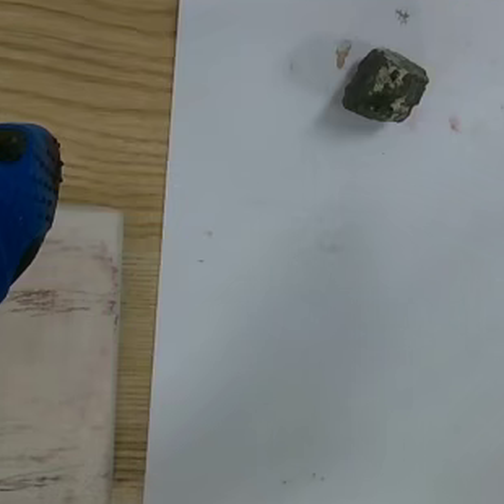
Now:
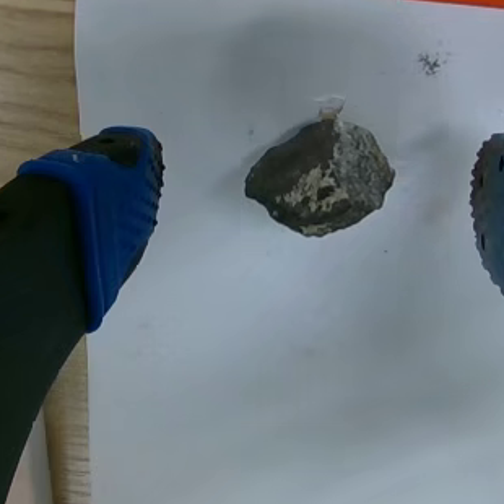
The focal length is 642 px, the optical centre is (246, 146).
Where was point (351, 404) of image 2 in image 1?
[367, 292]
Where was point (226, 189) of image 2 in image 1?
[275, 110]
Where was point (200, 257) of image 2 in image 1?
[255, 168]
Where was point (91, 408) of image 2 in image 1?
[160, 322]
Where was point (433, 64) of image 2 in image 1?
[405, 15]
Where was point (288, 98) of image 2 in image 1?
[317, 41]
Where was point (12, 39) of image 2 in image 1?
[132, 5]
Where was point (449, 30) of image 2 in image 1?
out of view
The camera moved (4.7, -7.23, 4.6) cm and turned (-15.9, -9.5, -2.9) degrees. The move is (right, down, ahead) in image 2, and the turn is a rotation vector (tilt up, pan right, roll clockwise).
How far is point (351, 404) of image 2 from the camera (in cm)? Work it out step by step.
In image 1: (367, 292)
Lens distortion: small
With the camera's turn undone = (367, 292) rotated by (15.9, 9.5, 2.9) degrees = (474, 122)
Disparity in y = 122 - 404 = -282 px
Pixels from centre = 122 - 146 = -24 px
Depth = (focal length * move down - pixels from centre * move ahead) / disparity = (642 * (-7.23) - (-24) * 4.6) / (-282) = (-4641.66 - (-110.4)) / (-282) = -4531.26 / (-282) = 16.1 cm
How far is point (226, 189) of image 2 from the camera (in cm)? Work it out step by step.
In image 1: (275, 110)
Lens distortion: small
With the camera's turn undone = (275, 110) rotated by (15.9, 9.5, 2.9) degrees = (396, -75)
Disparity in y = -75 - 189 = -264 px
Pixels from centre = -75 - 146 = -221 px
Depth = (focal length * move down - pixels from centre * move ahead) / disparity = (642 * (-7.23) - (-221) * 4.6) / (-264) = (-4641.66 - (-1016.6)) / (-264) = -3625.06 / (-264) = 13.7 cm
